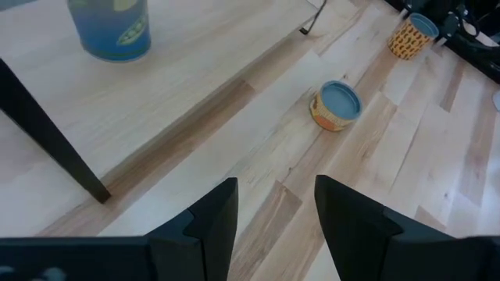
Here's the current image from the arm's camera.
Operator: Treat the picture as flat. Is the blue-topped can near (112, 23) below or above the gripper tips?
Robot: Above.
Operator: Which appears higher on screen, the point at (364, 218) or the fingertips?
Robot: The fingertips.
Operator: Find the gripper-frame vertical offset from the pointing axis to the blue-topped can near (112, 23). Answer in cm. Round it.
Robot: 8 centimetres up.
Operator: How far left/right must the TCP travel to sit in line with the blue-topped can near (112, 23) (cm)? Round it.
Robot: 13 centimetres left.
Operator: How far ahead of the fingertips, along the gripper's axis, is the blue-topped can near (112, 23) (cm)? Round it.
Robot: Approx. 14 centimetres.
